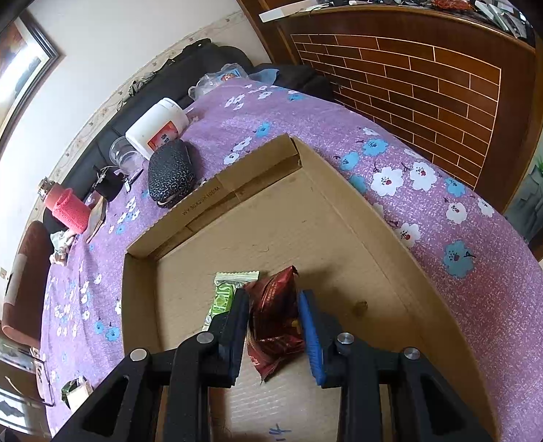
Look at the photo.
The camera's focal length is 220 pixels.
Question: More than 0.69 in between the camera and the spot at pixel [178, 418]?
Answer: Yes

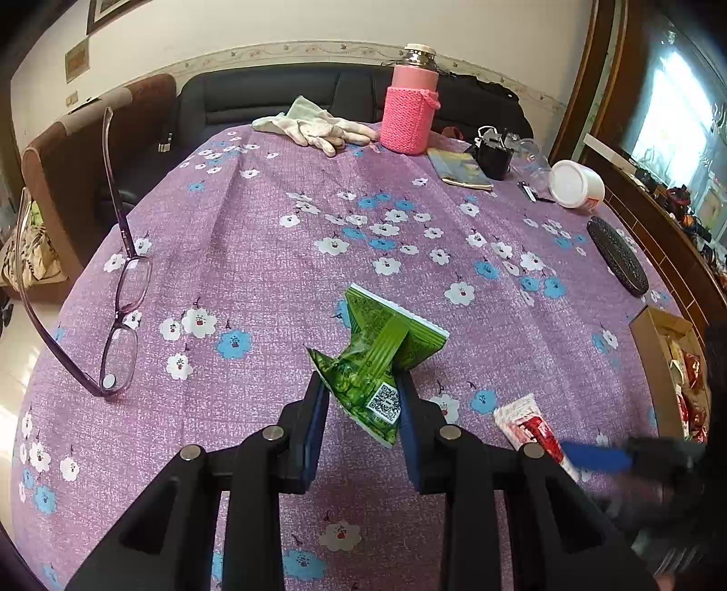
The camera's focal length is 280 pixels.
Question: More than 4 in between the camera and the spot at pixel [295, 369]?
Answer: Yes

